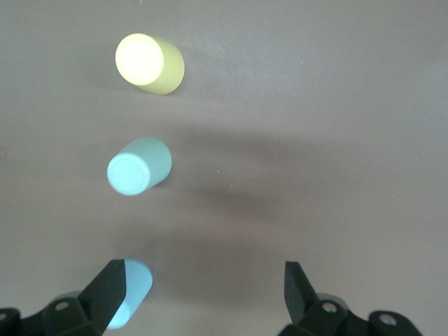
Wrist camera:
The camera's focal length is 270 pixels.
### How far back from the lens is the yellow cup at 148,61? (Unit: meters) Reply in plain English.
The depth of the yellow cup at 148,61 is 0.307 meters.

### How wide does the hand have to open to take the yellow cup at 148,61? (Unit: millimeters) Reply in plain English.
Width-wise, the yellow cup at 148,61 comes in at 61 millimeters.

